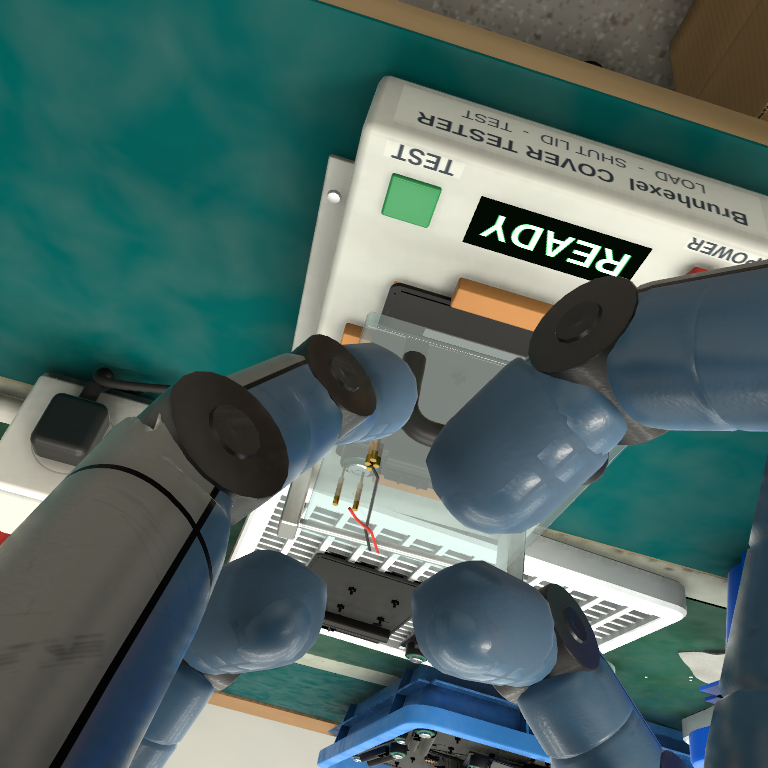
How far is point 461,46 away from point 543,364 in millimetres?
224

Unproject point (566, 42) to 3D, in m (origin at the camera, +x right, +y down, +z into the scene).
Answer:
(0.255, -0.477, 0.988)

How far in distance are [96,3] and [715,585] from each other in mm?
565

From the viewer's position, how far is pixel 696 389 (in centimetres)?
7.6

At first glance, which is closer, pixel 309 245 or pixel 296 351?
pixel 296 351

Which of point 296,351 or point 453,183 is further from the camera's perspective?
point 453,183

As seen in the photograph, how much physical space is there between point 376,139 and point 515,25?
2.794 ft

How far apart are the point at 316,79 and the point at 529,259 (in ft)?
0.373

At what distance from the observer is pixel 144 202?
1.171 ft

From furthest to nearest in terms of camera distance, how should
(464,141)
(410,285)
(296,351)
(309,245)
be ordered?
(309,245), (410,285), (464,141), (296,351)

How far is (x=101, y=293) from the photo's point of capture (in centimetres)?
41.9

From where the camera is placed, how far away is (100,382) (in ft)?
1.505

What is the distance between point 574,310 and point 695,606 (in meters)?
0.595

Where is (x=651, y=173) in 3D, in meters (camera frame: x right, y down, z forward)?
(0.105, -0.083, 0.278)

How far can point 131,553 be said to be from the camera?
0.199 ft

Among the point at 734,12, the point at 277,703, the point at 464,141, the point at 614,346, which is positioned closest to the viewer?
the point at 614,346

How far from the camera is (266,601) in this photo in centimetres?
10.8

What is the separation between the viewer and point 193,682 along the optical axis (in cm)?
12.1

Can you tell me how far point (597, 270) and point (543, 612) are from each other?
0.199 meters

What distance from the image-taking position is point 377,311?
33.0cm

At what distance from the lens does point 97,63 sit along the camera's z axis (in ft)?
0.987

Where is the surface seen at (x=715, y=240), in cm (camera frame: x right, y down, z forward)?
(12.5, -5.4, 26.7)
